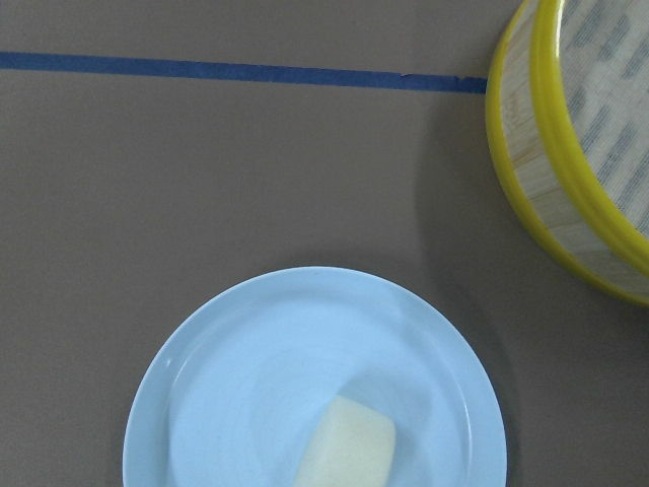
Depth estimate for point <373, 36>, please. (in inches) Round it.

In camera coordinates, point <373, 36> has a depth of 11 inches.

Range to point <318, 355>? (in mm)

Looking through the camera, point <318, 355> is about 249 millimeters away.

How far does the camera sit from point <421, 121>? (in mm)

Point <421, 121> lies at roughly 267 millimeters from the camera.

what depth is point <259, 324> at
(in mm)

Along the camera's viewing axis, point <259, 324> is 247 millimeters out.

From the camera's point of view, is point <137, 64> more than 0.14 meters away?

yep

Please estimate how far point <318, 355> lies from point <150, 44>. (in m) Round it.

The segment joining point <318, 355> and point <150, 44> has a length of 0.20 meters.

